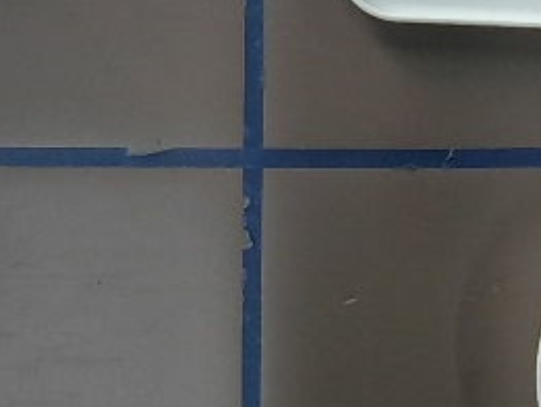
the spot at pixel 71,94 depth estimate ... 49 centimeters
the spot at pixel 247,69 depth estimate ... 49 centimeters
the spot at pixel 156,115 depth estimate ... 49 centimeters
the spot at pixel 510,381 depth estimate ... 50 centimeters
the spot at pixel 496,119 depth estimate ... 49 centimeters
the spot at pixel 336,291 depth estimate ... 50 centimeters
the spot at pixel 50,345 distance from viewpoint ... 49 centimeters
